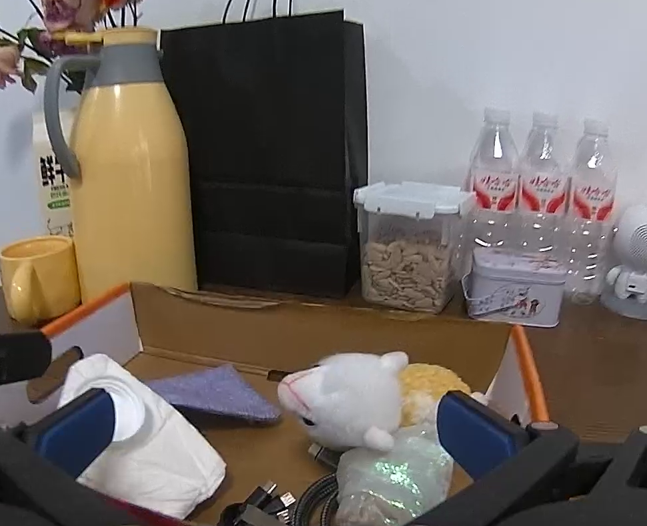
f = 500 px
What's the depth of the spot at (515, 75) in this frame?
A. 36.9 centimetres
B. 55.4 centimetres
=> B
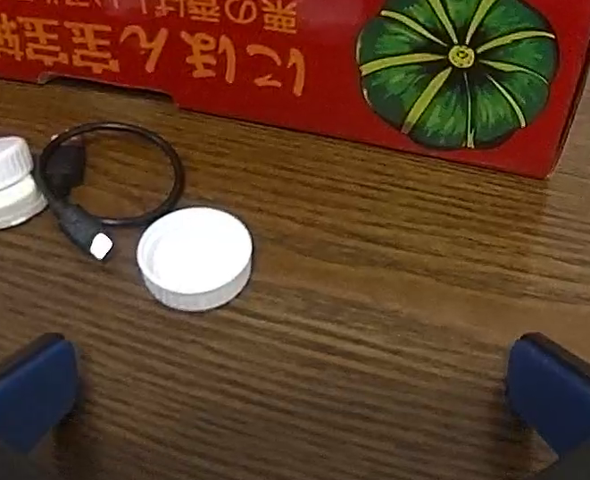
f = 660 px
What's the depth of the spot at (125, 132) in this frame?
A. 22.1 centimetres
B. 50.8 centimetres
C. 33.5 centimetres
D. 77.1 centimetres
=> A
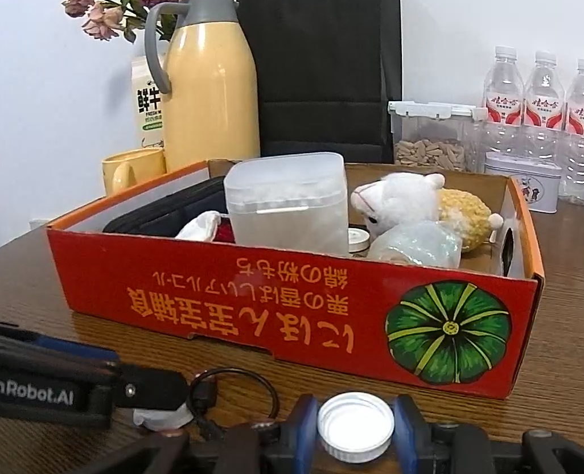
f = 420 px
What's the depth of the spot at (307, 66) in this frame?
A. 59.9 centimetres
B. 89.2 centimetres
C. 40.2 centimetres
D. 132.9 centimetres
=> A
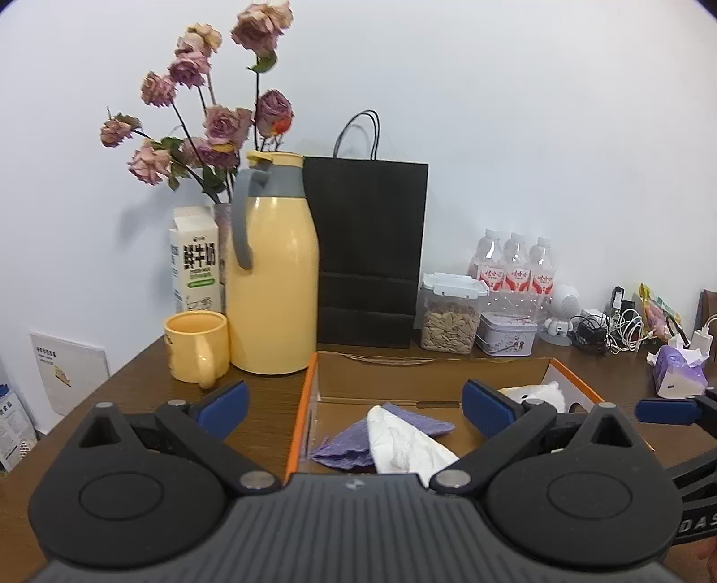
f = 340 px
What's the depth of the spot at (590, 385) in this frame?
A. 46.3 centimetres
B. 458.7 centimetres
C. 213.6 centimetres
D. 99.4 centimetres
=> A
